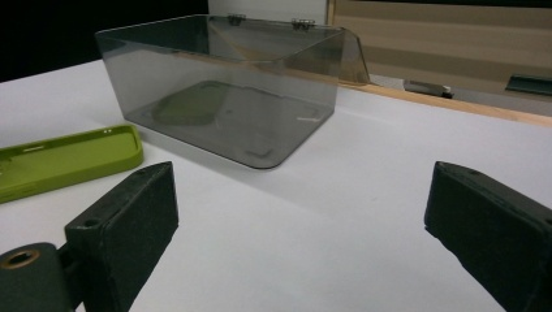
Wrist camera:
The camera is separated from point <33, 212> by 21 cm.
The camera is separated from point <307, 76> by 25 cm.
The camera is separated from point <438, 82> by 130 cm.
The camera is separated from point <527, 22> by 103 cm.
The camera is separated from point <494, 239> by 7 cm.
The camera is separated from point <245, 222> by 20 cm.
